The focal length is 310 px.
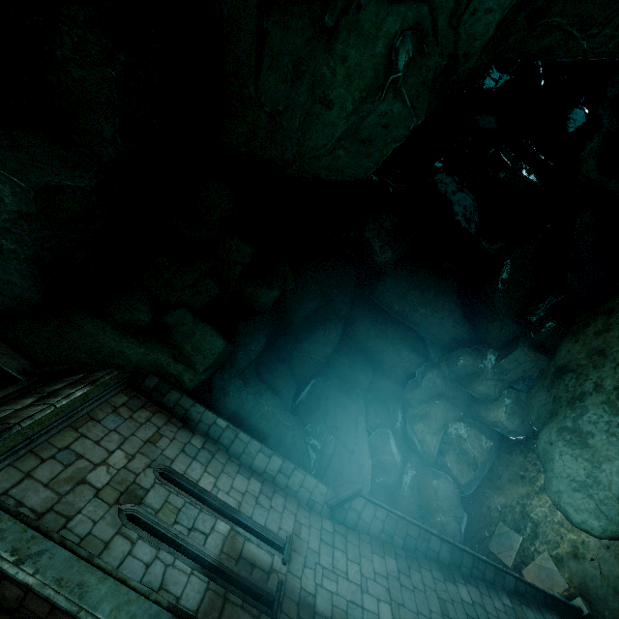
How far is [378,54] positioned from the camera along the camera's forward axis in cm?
514

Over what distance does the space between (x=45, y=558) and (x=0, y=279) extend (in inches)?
209

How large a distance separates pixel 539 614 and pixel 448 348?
33.6 feet

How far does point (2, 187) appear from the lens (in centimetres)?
452

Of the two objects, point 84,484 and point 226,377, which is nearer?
point 84,484

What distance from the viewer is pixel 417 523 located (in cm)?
800

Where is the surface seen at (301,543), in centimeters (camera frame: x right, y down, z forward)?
(-17, 492, 652)

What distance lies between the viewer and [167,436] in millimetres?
6859

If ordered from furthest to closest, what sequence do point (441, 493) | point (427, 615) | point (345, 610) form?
1. point (441, 493)
2. point (427, 615)
3. point (345, 610)

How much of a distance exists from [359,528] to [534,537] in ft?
25.1

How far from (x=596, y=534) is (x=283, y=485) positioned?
5846mm

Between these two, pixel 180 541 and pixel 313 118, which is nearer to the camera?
pixel 180 541

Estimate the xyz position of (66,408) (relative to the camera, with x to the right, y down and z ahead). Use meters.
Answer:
(-4.60, 1.87, 5.85)

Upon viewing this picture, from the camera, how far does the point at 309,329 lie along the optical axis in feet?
46.2

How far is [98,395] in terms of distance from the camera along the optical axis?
655cm

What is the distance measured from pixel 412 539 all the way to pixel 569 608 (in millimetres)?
4925

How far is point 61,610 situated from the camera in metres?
3.84

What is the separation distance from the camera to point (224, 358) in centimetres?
856

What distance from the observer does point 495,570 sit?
26.8 feet

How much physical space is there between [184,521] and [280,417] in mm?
3942

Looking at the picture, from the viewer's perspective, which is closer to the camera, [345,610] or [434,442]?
[345,610]

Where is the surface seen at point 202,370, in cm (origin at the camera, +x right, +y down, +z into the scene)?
(-276, 158, 798)

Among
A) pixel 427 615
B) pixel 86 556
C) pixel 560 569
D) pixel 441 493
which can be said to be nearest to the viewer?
pixel 86 556
